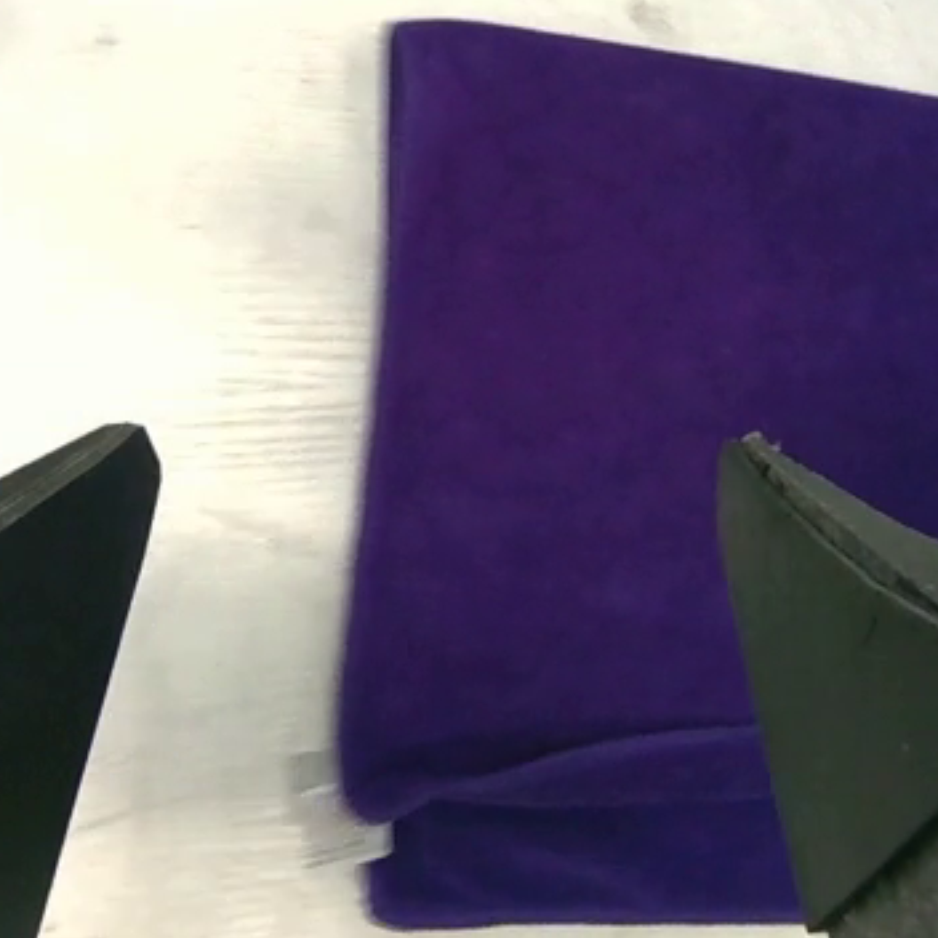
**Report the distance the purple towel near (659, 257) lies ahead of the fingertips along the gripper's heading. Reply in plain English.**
176 mm.

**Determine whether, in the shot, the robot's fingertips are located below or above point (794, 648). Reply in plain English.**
In the shot, the robot's fingertips are above point (794, 648).

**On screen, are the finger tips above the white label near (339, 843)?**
Yes.

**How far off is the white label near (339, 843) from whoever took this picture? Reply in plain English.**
Somewhere near 319 mm.

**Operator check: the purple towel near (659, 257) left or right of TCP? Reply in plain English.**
That's right.

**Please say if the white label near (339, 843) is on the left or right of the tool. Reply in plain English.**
Left, judging by the image.

